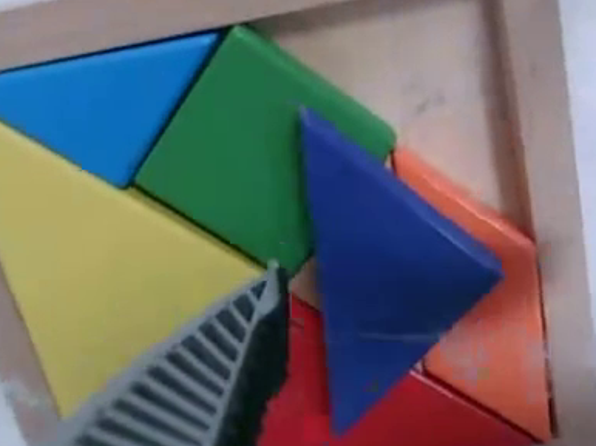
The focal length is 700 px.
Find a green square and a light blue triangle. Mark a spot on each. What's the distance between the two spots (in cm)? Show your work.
Green square: pixel (227, 155), depth ~ 12.8 cm
Light blue triangle: pixel (90, 102), depth ~ 12.5 cm
Gap in the image plane ~ 2.6 cm
Depth gap = 12.8 - 12.5 = 0.3 cm
Distance = sqrt(gap in the image plane**2 + depth gap**2) = sqrt(2.6**2 + 0.3**2) = 2.6 cm
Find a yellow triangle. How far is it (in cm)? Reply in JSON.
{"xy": [81, 263], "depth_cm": 13.4}
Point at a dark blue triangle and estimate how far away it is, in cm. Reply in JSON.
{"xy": [375, 263], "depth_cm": 13.0}
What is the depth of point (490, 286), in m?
0.132
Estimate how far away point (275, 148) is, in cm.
12.8
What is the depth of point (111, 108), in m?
0.125
